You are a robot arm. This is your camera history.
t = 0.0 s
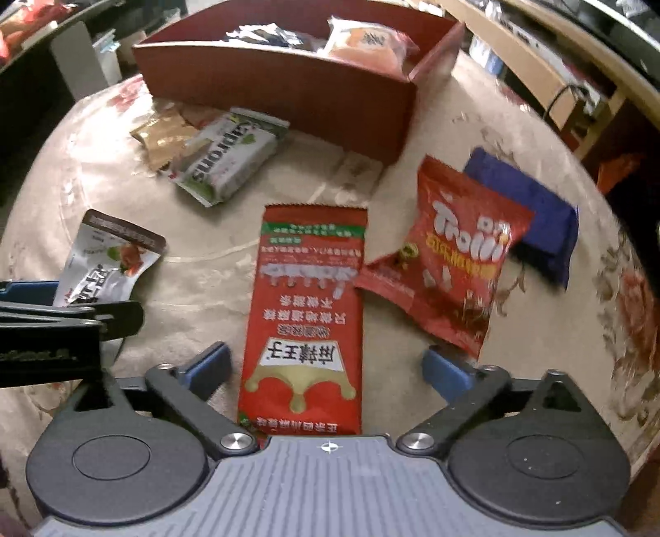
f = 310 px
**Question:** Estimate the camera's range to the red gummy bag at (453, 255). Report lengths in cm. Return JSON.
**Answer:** {"result_cm": 15.3}

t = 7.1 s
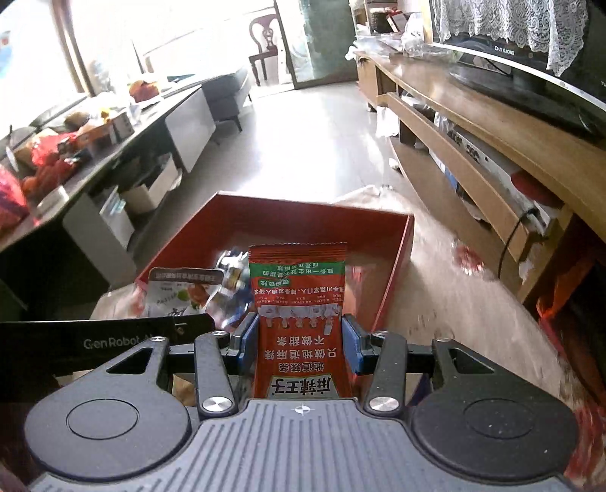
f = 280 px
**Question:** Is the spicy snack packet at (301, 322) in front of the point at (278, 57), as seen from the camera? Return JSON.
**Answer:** {"result": true}

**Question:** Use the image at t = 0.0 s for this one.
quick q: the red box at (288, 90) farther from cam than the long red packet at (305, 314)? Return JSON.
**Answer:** {"result": true}

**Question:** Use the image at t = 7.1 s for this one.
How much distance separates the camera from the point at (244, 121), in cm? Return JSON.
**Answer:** {"result_cm": 181.7}

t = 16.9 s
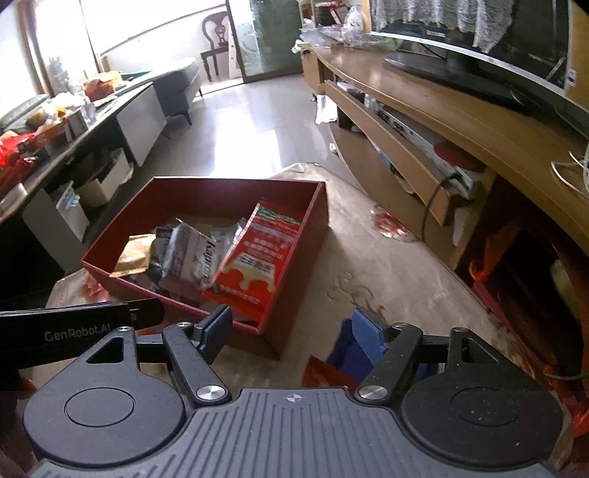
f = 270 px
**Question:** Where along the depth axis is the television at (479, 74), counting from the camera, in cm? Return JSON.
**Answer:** {"result_cm": 47.4}

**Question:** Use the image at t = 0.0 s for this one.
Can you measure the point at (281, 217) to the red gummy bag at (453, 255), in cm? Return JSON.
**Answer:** {"result_cm": 9.8}

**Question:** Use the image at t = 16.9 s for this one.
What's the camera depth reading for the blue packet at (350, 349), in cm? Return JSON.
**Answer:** {"result_cm": 23.4}

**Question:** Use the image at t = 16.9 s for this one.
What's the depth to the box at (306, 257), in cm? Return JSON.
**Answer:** {"result_cm": 27.5}

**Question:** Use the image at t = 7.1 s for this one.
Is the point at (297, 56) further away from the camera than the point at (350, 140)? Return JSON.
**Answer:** {"result": true}

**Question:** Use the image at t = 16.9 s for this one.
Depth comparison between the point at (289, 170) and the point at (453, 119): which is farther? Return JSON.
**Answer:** {"result": "point at (289, 170)"}

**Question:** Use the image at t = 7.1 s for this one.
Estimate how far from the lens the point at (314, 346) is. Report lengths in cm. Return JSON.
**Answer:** {"result_cm": 13.1}

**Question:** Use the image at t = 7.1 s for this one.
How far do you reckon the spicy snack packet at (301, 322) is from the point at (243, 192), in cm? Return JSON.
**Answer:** {"result_cm": 101.9}

